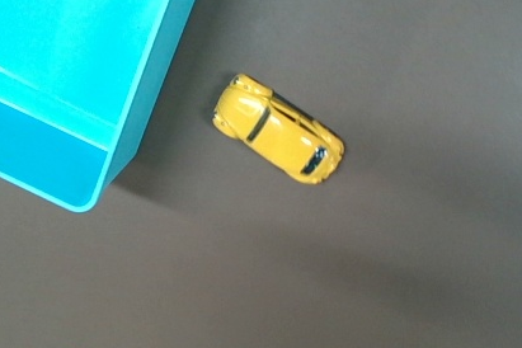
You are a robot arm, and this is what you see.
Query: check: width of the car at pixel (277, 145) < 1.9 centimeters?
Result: no
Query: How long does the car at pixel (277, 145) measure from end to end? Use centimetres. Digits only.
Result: 10.5
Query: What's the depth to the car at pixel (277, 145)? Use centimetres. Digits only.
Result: 37.2
